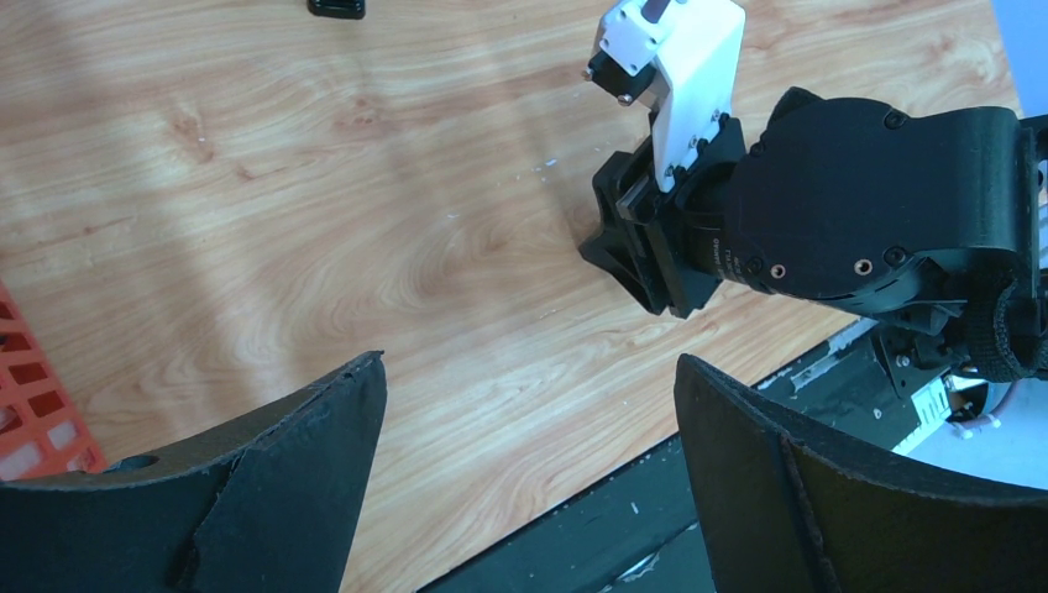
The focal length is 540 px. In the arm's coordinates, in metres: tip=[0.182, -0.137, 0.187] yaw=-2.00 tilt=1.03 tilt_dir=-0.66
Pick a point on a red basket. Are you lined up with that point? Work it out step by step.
Red basket: at (48, 447)
Where the gripper would land, going straight down: (418, 356)
Error right in the image: about -0.151 m
Error up in the image: about -0.036 m
Image right, in the arm's axes = (cos(yaw), sin(yaw)) = (cos(-2.00), sin(-2.00)) = (-0.416, -0.909)
Image up, in the arm's axes = (-sin(yaw), cos(yaw)) = (0.909, -0.416)
Move = error right * image right + error up * image up = -0.151 * (-0.416, -0.909) + (-0.036) * (0.909, -0.416) = (0.030, 0.152) m
New position = tip + move = (0.182, -0.137) + (0.030, 0.152) = (0.212, 0.015) m
Distance to move = sqrt(0.030^2 + 0.152^2) = 0.155 m
Lined up (within 0.02 m)? 0.155 >= 0.02, so no
